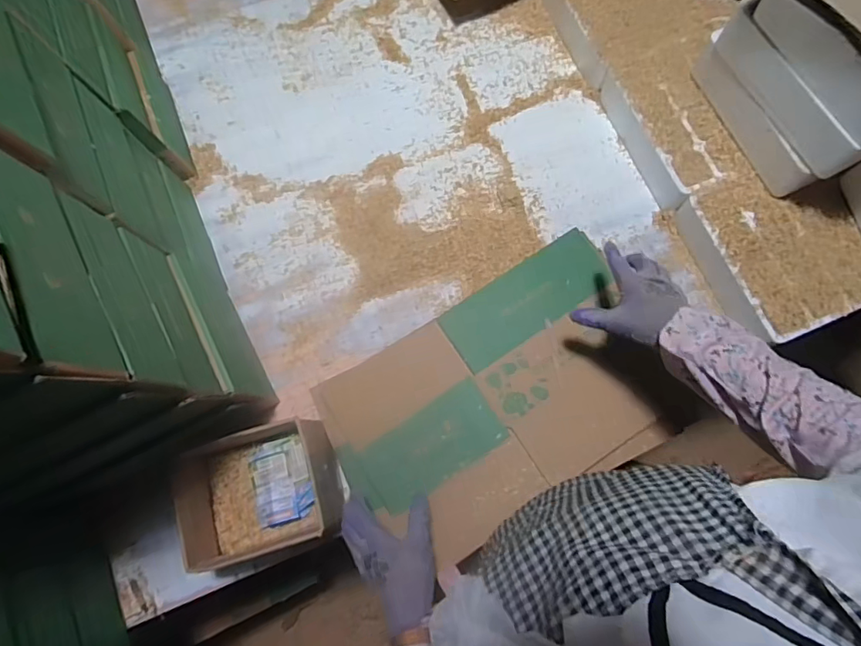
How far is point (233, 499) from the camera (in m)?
0.594
